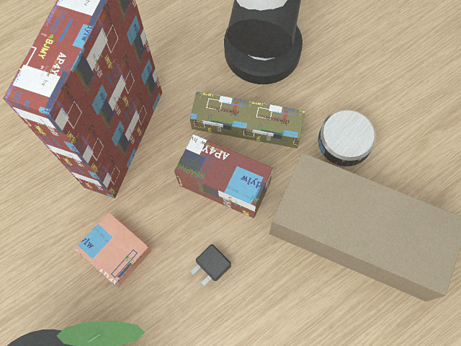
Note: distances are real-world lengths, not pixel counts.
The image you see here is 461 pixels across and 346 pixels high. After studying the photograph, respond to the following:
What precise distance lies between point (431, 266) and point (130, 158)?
0.462m

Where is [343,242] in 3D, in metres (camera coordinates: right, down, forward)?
(0.152, 0.093, 0.716)

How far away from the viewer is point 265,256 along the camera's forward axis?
2.597ft

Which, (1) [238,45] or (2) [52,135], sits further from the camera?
(1) [238,45]

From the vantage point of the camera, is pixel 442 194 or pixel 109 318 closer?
pixel 109 318

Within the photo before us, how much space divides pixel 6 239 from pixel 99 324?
0.378 metres

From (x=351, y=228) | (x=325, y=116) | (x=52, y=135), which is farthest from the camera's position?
(x=325, y=116)

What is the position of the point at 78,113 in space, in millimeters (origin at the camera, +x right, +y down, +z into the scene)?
(-171, -67, 601)

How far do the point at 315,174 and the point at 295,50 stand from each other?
23.0 centimetres

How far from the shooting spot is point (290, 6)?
759mm

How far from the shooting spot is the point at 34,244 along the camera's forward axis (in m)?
0.803

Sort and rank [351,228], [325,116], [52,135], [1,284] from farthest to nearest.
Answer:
[325,116]
[1,284]
[351,228]
[52,135]

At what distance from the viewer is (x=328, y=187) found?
2.433 ft

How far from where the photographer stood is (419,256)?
0.709 m

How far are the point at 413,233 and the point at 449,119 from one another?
24.2cm

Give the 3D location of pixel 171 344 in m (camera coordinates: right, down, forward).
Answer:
(-0.083, 0.242, 0.753)

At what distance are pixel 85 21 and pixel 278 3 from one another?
0.937 feet

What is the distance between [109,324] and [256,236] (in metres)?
0.343

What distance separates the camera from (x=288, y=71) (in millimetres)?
869

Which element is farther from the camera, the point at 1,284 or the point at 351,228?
the point at 1,284

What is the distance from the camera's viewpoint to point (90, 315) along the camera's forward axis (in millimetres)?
768

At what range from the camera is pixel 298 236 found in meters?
0.737

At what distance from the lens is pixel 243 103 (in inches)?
32.63
